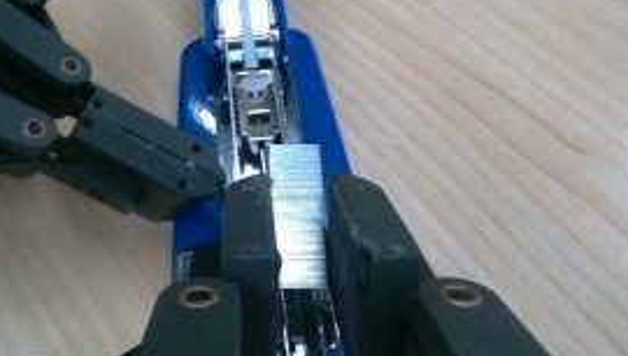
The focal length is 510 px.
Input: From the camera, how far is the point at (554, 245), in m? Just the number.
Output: 0.16
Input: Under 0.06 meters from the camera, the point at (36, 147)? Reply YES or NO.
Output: NO
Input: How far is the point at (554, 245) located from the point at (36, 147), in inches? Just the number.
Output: 6
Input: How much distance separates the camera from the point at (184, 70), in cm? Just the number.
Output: 17
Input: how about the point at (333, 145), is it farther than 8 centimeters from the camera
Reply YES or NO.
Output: YES
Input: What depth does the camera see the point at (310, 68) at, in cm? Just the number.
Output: 18
